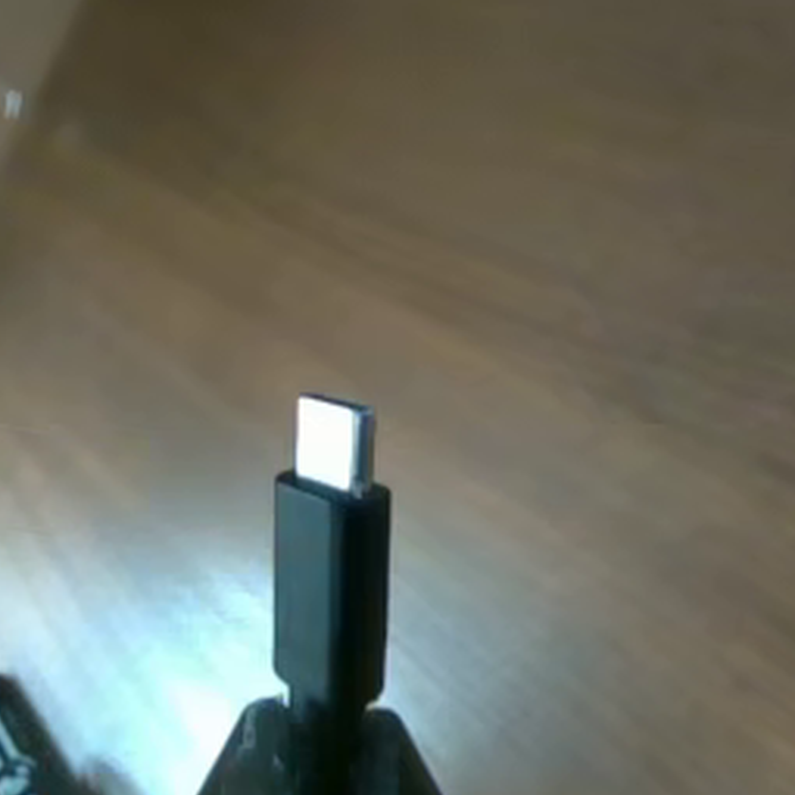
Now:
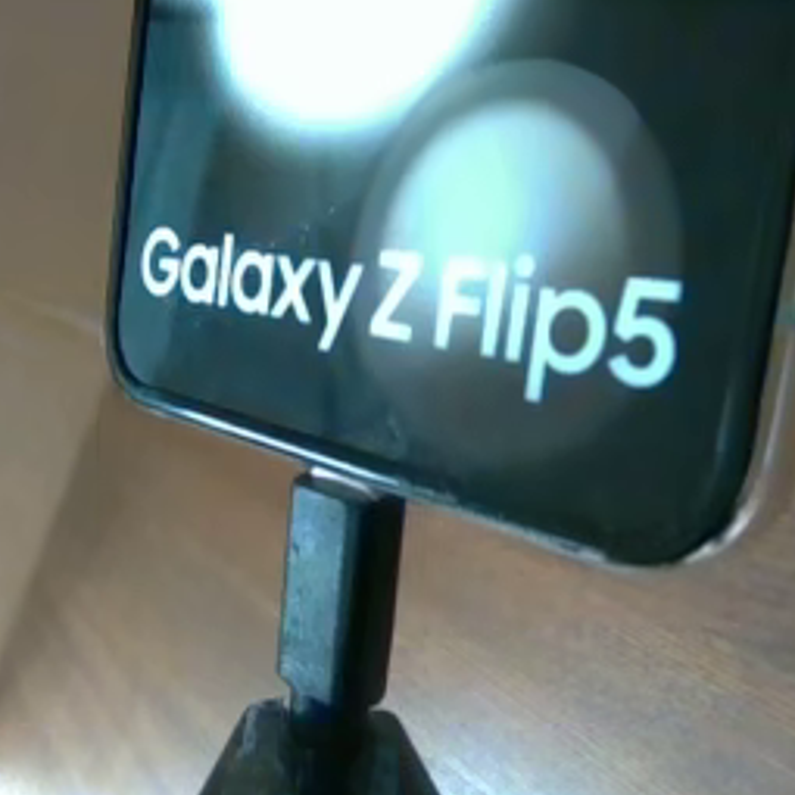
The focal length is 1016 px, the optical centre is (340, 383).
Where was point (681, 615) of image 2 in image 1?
[544, 367]
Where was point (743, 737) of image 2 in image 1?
[583, 466]
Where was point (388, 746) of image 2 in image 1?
on the gripper
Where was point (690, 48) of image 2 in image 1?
moved
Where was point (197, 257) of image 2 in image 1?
out of view
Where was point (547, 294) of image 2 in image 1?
out of view
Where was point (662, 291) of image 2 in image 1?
out of view
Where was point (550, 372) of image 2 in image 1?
out of view
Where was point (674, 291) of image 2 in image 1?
out of view
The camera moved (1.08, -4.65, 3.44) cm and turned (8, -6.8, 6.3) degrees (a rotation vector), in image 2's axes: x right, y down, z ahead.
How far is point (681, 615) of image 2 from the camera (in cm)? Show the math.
In image 1: (544, 367)
Lens distortion: small
With the camera's turn undone = (544, 367) rotated by (-8, 6.8, -6.3) degrees = (680, 481)
Disparity in y = 481 - 615 = -134 px
Pixels from centre = 481 - 383 = 98 px
Depth = (focal length × move down - pixels from centre × move ahead) / disparity = (1016 × (-4.65) - 98 × 3.44) / (-134) = (-4724.4 - 337.12) / (-134) = -5061.52 / (-134) = 37.8 cm
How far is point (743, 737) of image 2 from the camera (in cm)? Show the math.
In image 1: (583, 466)
Lens distortion: small
With the camera's turn undone = (583, 466) rotated by (-8, 6.8, -6.3) degrees = (737, 581)
Disparity in y = 581 - 737 = -156 px
Pixels from centre = 581 - 383 = 198 px
Depth = (focal length × move down - pixels from centre × move ahead) / disparity = (1016 × (-4.65) - 198 × 3.44) / (-156) = (-4724.4 - 681.12) / (-156) = -5405.52 / (-156) = 34.7 cm
